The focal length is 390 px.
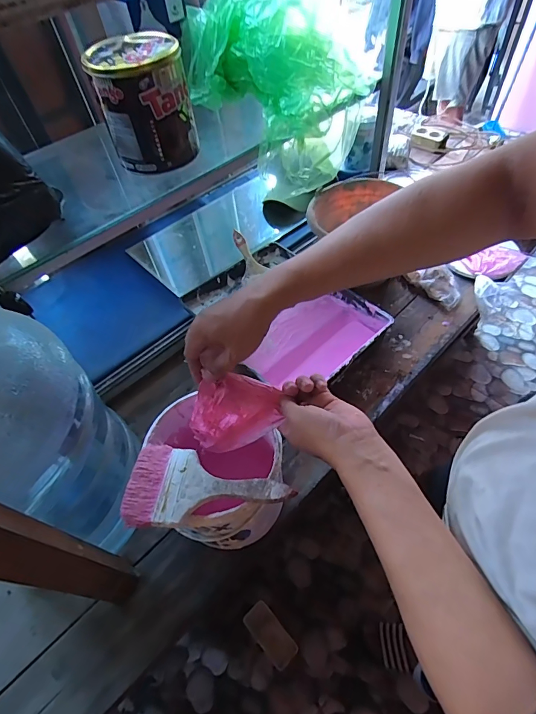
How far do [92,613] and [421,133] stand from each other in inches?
60.31

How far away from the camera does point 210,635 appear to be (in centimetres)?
112.5

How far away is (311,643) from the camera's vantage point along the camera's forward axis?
3.689ft

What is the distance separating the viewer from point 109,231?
619mm

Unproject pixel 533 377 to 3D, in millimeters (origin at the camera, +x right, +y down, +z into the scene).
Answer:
(1082, 82, 1584)

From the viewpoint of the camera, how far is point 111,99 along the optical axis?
23.71 inches

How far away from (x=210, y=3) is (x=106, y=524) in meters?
0.995

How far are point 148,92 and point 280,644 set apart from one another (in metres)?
1.342

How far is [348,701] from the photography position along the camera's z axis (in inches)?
42.05

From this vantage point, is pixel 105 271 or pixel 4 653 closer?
pixel 4 653

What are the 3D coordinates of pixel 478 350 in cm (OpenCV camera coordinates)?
(91.5, -2.7, 168.9)

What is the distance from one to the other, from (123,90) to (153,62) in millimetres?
61

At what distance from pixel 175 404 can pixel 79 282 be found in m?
0.573

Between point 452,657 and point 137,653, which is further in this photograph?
point 137,653

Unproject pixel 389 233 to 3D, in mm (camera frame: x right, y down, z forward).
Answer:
(111, -114, 359)

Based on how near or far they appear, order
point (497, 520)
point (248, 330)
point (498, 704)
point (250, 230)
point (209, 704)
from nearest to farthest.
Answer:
point (498, 704)
point (497, 520)
point (248, 330)
point (209, 704)
point (250, 230)

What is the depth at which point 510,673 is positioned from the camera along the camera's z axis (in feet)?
0.913

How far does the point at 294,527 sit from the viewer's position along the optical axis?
1.272m

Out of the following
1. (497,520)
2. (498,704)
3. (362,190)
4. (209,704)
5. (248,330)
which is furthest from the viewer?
(209,704)

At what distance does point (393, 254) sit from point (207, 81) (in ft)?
2.060

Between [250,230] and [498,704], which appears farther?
[250,230]

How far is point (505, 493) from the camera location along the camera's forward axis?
12.96 inches

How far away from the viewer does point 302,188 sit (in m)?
0.800
